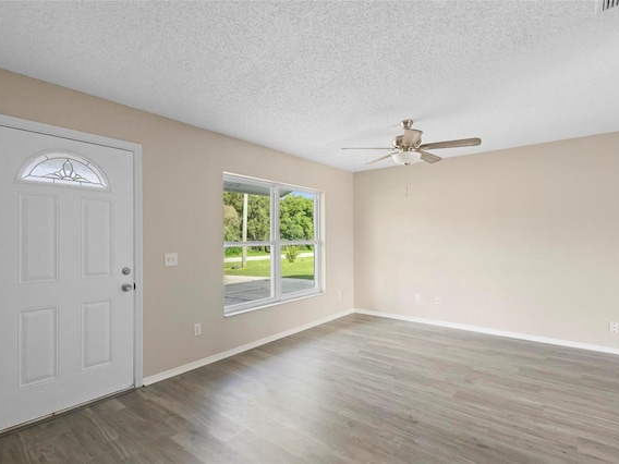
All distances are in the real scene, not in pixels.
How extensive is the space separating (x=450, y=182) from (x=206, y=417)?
4.38 m

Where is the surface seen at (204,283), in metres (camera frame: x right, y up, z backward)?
(-1.16, -0.57, -3.57)

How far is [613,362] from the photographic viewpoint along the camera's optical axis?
3430 millimetres

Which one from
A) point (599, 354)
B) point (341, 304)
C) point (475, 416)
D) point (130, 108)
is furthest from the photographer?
point (341, 304)

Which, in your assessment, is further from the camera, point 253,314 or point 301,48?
point 253,314

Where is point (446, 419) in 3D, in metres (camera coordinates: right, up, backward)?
(1.03, -1.42, -2.38)

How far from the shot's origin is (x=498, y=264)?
4454 millimetres

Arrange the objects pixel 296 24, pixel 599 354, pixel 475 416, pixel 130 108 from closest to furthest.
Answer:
pixel 296 24 → pixel 475 416 → pixel 130 108 → pixel 599 354

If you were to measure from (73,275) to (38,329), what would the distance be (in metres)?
0.44

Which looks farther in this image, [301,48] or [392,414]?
[392,414]

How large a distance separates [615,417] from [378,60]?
318 centimetres

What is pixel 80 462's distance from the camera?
2.01 meters

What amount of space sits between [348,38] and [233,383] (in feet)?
9.82

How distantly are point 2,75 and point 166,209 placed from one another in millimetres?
1477

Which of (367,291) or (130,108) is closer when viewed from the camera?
(130,108)

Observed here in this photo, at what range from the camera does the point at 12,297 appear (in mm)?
2355

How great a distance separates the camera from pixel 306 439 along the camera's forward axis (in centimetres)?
218

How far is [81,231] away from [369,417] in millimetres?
2749

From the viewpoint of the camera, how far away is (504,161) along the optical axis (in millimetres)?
4406

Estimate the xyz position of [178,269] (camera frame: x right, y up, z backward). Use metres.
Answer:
(-1.35, -0.39, -3.34)

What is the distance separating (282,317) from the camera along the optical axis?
177 inches

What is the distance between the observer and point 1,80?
233 cm

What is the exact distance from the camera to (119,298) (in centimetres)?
290
